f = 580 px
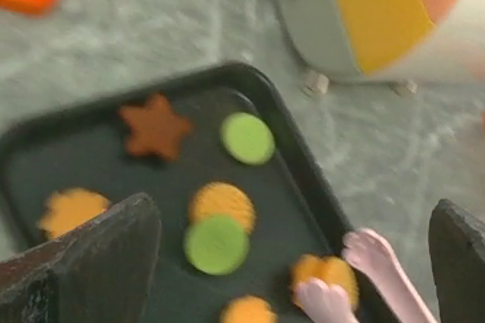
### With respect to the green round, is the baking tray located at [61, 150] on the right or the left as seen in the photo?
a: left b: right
a

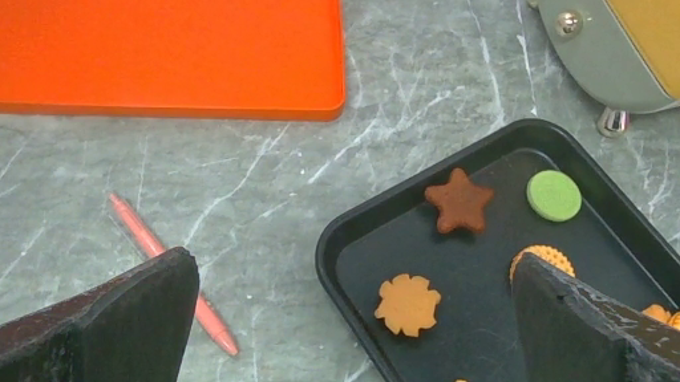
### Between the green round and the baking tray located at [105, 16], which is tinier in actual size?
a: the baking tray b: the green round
b

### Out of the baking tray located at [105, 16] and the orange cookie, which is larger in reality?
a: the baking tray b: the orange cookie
a

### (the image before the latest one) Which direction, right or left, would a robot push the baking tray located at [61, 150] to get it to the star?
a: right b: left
a

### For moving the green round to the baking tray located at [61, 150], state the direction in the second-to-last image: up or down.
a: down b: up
b

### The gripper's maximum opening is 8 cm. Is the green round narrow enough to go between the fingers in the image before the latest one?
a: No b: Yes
b

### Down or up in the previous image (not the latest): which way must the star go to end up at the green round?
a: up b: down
b

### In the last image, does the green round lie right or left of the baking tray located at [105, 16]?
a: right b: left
a

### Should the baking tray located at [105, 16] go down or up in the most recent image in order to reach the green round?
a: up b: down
b

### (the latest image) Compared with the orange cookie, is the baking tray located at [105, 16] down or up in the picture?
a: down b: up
b

